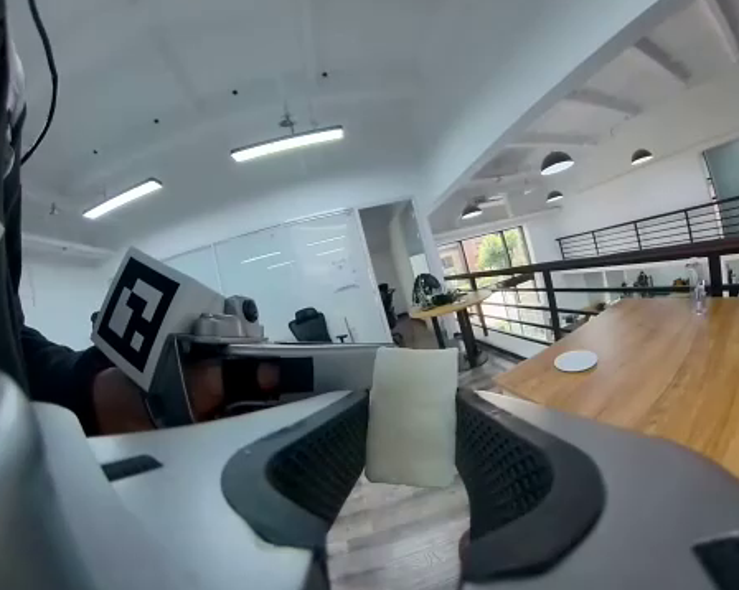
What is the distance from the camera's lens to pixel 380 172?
140.32 inches

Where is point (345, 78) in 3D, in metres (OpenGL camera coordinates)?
(-0.389, 2.554, -2.379)

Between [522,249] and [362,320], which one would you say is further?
[522,249]

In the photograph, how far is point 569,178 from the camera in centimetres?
545.5

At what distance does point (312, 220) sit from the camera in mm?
3552

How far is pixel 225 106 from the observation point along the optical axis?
2.359 meters

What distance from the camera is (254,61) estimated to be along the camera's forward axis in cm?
190.9

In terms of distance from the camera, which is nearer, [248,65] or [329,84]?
[248,65]

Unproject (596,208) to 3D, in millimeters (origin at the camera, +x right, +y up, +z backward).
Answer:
(6597, 2482, -5204)

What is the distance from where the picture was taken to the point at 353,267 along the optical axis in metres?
3.629

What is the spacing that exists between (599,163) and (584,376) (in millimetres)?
7610

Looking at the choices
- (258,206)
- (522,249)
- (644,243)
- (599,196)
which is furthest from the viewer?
(522,249)

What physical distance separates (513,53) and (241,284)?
402.7 centimetres

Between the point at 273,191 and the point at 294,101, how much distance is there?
1308 mm

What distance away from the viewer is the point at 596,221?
210.95 inches

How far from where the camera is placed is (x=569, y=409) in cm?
51.5

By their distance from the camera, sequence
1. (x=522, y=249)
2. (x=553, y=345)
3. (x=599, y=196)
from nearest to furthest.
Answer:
(x=553, y=345), (x=599, y=196), (x=522, y=249)

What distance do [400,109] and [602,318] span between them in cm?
350.9

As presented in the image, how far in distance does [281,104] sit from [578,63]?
309.3cm

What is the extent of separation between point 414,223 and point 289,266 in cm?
203.3

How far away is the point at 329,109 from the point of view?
9.116ft

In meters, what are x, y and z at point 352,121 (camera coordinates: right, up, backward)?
(-0.321, 2.415, -3.046)

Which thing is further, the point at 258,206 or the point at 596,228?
the point at 596,228
